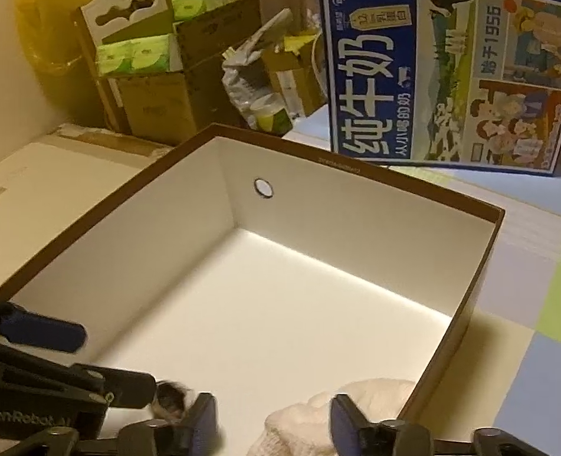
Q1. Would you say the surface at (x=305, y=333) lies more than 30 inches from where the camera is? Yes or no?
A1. No.

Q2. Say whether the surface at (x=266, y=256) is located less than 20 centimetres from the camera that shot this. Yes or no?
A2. No.

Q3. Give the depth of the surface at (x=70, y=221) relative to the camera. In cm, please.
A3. Approx. 98.5 centimetres.

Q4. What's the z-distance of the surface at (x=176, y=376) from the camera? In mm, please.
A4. Approx. 310 millimetres.

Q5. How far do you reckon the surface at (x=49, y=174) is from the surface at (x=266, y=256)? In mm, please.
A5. Approx. 1070 millimetres.

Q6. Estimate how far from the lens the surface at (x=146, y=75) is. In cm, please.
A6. Approx. 103.7 centimetres.

